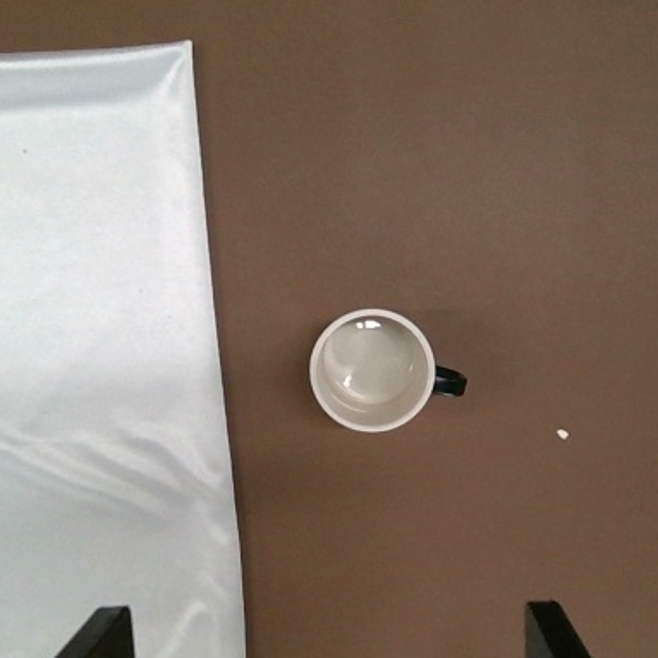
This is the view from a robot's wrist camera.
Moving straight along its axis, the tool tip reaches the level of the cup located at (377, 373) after 42.9 cm.
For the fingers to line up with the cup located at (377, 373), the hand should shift 1.6 cm right.
